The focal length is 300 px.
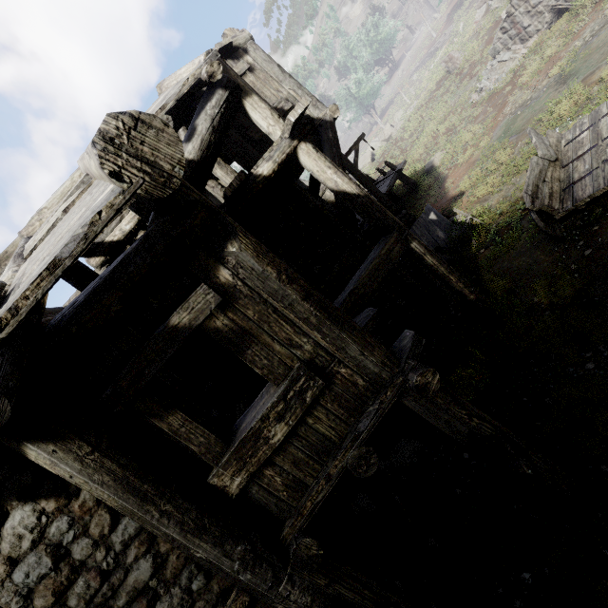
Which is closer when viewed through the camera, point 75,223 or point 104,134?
point 104,134

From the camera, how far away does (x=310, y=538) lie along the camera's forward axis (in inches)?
112

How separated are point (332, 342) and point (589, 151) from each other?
6.66m

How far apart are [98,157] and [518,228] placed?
858 centimetres

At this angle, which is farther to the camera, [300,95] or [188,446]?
[300,95]

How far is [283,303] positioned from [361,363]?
3.36 feet

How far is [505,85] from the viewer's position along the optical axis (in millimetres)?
15047

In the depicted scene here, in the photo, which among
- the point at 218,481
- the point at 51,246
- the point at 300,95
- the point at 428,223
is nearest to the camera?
the point at 218,481

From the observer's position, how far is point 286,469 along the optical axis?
3045 millimetres

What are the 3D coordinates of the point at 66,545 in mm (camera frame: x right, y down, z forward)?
(-2003, 2043, 2568)

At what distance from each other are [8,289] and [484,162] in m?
14.6

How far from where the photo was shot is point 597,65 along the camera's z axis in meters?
9.11

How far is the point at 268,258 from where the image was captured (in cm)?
293

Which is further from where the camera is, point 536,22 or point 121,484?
point 536,22

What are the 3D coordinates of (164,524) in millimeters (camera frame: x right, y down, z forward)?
(-1177, 1867, 2570)

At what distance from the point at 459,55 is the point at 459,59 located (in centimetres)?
25

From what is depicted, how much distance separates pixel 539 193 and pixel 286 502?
671 cm

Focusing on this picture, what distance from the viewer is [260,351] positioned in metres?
2.94

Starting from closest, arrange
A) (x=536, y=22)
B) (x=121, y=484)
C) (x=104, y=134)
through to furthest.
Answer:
(x=104, y=134)
(x=121, y=484)
(x=536, y=22)

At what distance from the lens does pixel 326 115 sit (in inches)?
309

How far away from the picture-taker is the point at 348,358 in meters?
3.16

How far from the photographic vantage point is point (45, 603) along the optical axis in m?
2.55

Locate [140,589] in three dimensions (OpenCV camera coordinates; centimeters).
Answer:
(-144, 251, 267)
